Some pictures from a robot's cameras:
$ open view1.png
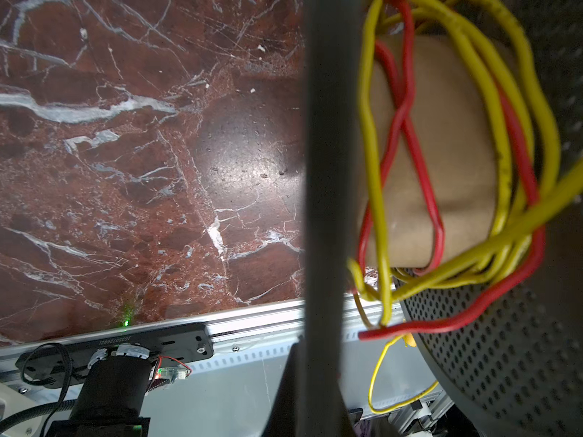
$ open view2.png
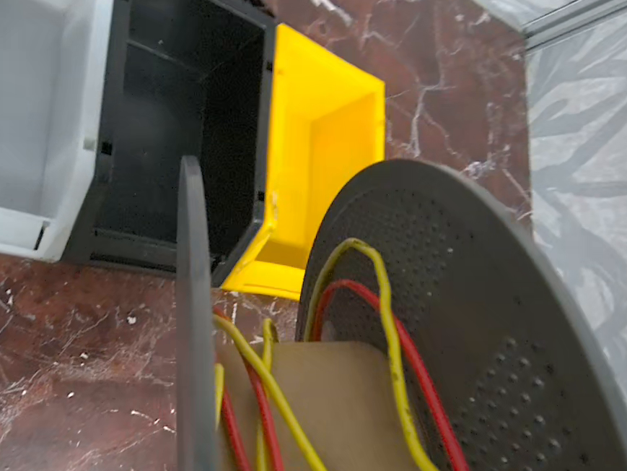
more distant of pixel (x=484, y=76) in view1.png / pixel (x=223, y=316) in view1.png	pixel (x=223, y=316) in view1.png
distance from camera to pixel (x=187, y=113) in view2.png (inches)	15.3
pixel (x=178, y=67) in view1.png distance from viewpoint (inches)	6.6
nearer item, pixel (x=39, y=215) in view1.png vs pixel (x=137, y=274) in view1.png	pixel (x=39, y=215) in view1.png
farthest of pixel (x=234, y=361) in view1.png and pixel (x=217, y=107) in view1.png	pixel (x=234, y=361) in view1.png
